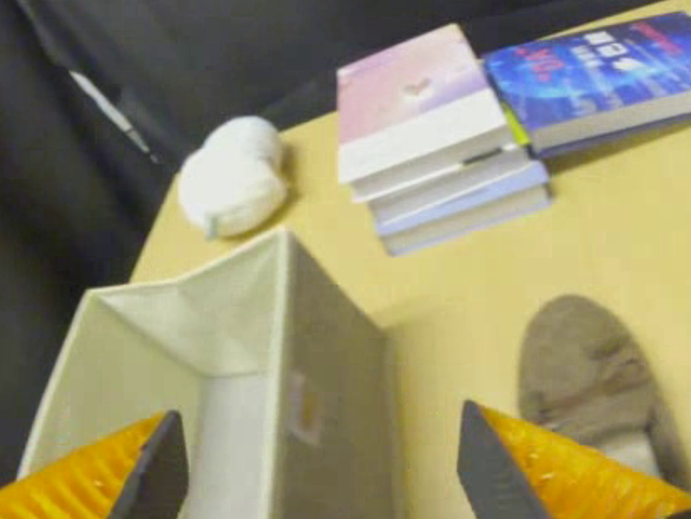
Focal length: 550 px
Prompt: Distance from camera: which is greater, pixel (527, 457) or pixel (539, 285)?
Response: pixel (539, 285)

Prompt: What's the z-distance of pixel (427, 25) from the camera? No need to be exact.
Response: 80 centimeters

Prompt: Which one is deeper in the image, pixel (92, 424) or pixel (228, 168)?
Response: pixel (228, 168)

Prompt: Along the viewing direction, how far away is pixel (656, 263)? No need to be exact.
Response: 38 centimeters

